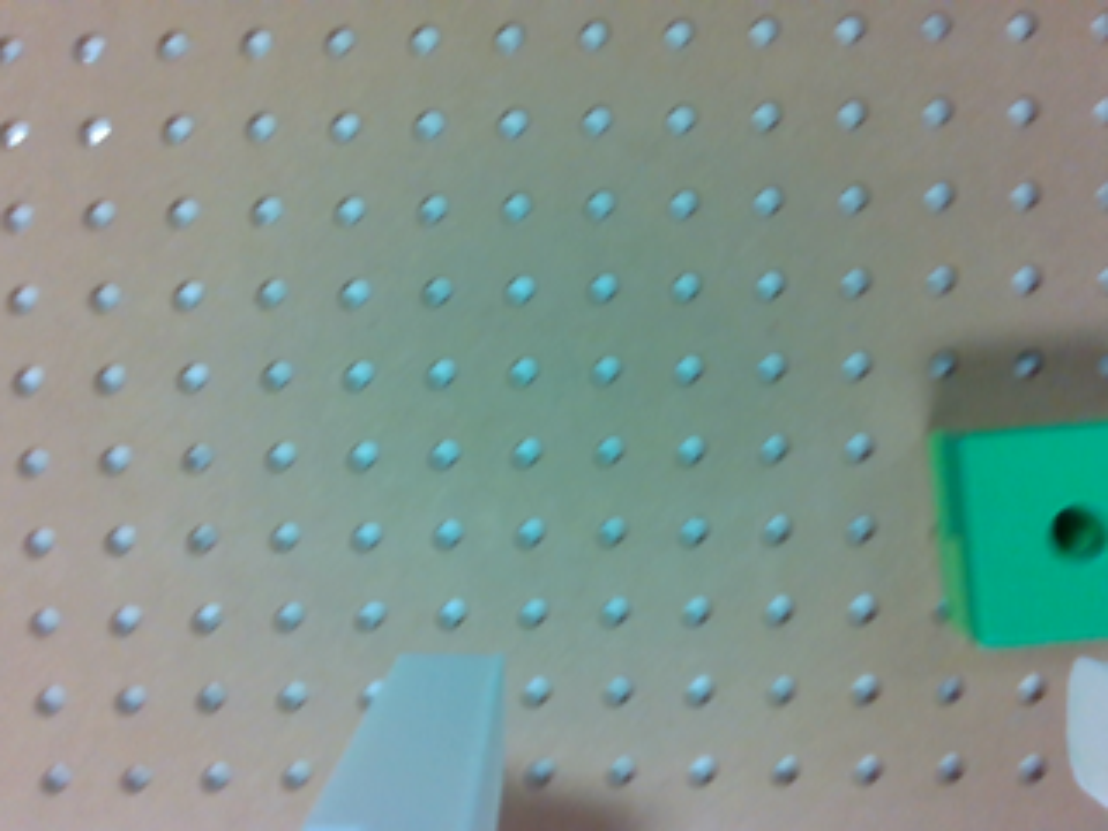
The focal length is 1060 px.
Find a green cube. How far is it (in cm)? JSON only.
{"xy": [1023, 493], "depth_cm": 28.9}
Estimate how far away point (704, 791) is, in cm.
32.0
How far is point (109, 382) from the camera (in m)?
0.316
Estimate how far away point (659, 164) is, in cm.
31.0
